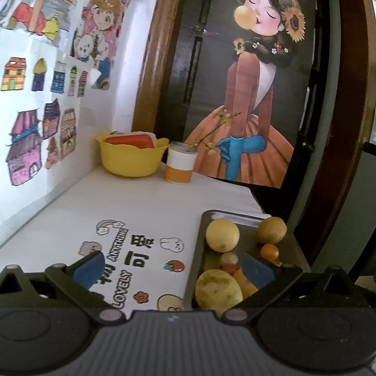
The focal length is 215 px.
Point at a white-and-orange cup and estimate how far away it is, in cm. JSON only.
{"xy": [181, 165], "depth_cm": 58.0}
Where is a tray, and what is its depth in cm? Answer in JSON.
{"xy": [198, 252], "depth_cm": 32.7}
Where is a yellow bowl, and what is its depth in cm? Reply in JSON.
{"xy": [129, 157], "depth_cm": 51.9}
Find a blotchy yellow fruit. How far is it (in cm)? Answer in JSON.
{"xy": [218, 289], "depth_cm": 21.1}
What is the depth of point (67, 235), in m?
0.314
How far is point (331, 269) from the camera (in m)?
0.073
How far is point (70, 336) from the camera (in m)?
0.043
